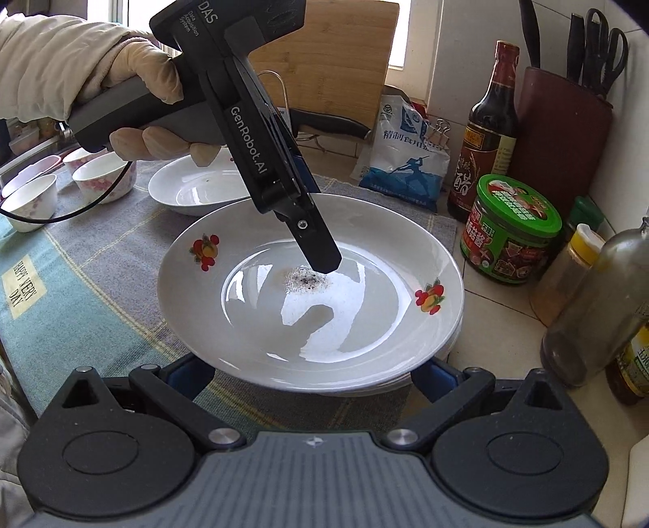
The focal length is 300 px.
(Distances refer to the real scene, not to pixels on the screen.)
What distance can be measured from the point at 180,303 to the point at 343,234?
0.118 m

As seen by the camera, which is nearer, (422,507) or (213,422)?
(422,507)

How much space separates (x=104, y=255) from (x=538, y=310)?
0.454 m

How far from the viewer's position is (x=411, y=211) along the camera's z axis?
0.359 metres

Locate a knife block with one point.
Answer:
(564, 134)

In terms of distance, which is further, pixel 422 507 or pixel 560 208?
pixel 560 208

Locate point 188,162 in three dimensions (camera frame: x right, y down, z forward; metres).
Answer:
(-0.183, -0.167, 0.388)

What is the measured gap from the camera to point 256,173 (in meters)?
0.119

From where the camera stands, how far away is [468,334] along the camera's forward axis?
224 millimetres

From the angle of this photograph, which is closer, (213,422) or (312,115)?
(213,422)

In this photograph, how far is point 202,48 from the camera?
0.368ft

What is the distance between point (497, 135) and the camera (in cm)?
27.1

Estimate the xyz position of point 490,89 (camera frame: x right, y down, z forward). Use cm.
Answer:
(20.8, -22.3, 26.0)

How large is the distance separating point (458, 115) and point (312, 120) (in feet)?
0.743

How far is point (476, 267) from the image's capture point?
29.1cm

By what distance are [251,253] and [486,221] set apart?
0.222 m

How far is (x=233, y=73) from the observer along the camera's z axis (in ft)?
0.367

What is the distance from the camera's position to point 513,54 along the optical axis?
21.3 cm
